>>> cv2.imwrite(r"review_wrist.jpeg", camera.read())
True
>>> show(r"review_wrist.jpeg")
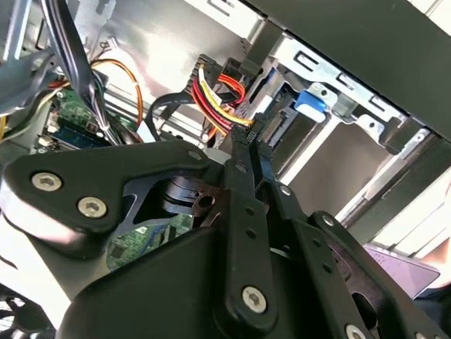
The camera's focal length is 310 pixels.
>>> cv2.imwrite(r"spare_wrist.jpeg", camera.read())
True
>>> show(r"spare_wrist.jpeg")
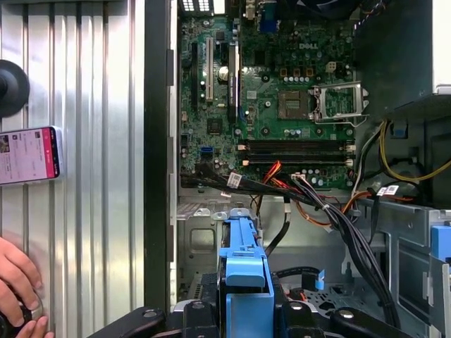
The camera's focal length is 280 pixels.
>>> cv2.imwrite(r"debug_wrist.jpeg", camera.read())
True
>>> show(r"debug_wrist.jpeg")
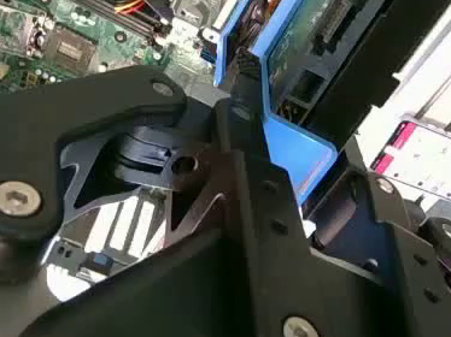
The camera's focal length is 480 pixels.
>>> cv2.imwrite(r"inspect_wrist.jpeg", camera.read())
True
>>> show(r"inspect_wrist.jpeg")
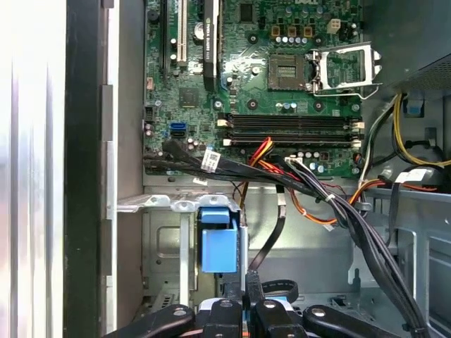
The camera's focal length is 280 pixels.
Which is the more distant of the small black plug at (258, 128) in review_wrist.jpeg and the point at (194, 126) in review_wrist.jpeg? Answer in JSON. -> {"value": "point at (194, 126) in review_wrist.jpeg"}
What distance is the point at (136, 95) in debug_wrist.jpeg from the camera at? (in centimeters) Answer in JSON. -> {"value_cm": 10.0}
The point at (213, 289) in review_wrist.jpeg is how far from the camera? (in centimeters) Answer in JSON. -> {"value_cm": 7.0}
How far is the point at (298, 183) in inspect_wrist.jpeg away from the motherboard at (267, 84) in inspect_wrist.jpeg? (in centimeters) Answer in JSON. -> {"value_cm": 12.5}
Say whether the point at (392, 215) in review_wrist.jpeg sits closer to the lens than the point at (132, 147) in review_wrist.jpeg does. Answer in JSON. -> {"value": false}
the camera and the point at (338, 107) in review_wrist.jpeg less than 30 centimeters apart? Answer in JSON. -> {"value": true}
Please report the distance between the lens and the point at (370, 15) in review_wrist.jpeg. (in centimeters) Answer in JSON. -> {"value_cm": 13.2}
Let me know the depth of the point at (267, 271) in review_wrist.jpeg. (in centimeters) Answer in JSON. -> {"value_cm": 7.3}
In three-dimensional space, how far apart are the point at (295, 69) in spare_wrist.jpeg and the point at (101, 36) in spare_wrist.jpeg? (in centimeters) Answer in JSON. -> {"value_cm": 28.7}
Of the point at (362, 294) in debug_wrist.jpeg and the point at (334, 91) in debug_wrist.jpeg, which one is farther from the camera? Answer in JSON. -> {"value": "point at (334, 91) in debug_wrist.jpeg"}
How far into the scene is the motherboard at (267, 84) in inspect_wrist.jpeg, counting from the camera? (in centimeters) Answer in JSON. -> {"value_cm": 31.4}
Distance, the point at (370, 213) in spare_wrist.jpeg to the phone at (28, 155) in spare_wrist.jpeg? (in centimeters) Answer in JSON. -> {"value_cm": 47.4}
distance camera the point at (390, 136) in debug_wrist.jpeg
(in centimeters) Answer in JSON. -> {"value_cm": 51.5}
